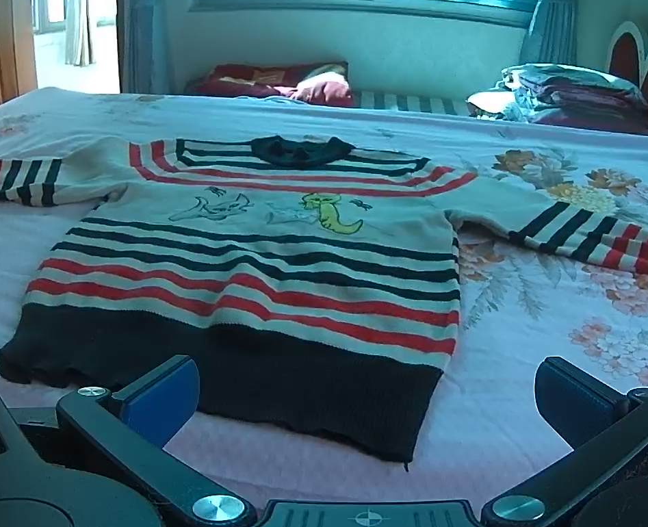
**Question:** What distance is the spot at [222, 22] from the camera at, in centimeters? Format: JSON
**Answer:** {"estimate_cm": 226.7}

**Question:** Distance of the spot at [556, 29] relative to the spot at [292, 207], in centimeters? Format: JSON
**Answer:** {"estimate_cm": 203.3}

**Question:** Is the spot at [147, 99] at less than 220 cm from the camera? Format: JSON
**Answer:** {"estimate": true}

